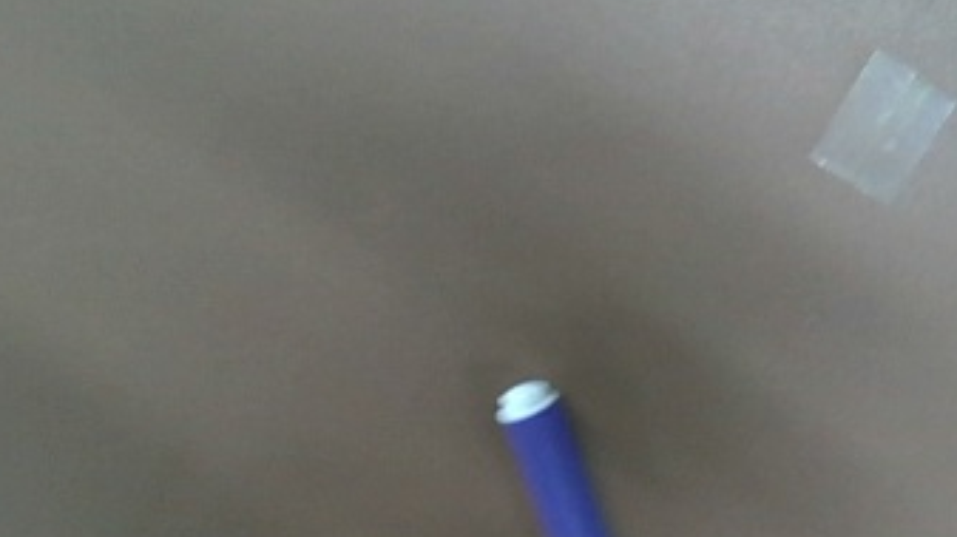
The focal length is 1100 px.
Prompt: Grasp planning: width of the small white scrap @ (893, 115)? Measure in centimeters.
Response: 2.3 cm.

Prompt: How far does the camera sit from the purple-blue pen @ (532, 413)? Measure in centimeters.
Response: 28.7 cm.

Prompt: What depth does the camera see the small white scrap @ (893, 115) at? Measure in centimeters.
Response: 26.4 cm.

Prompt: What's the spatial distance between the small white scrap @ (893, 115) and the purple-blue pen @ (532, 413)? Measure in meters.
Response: 0.117 m.

